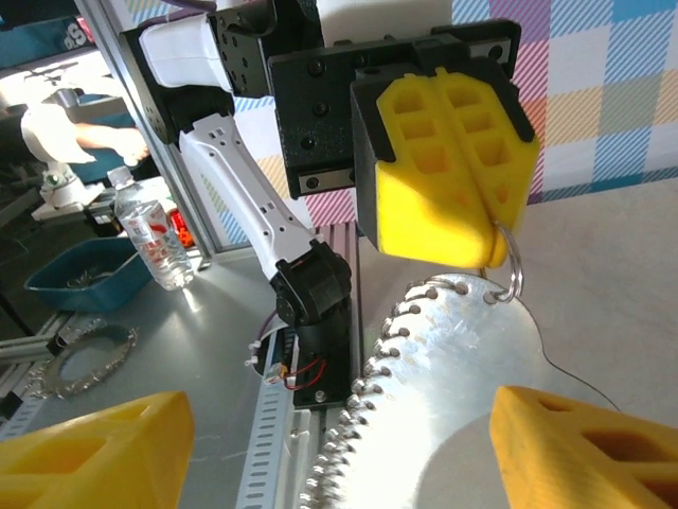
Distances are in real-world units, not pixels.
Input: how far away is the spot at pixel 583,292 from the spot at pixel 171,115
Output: 541 millimetres.
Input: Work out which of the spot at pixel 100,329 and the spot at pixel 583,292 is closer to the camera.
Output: The spot at pixel 583,292.
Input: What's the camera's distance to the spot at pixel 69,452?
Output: 73 millimetres.
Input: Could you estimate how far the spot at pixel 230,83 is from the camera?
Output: 305 millimetres.
